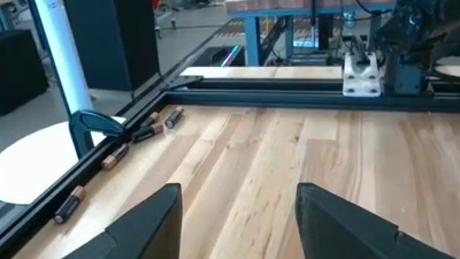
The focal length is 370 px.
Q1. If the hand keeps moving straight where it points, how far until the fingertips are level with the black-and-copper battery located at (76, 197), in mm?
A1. 263 mm

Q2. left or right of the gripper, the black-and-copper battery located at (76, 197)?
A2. left

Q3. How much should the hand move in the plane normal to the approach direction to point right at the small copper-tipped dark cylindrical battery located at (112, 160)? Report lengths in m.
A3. 0.135 m to the left; 0.133 m down

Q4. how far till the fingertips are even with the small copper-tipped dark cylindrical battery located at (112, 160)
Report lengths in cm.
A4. 33.4 cm

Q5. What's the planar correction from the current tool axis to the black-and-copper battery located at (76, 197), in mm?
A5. 158 mm to the left; 146 mm down

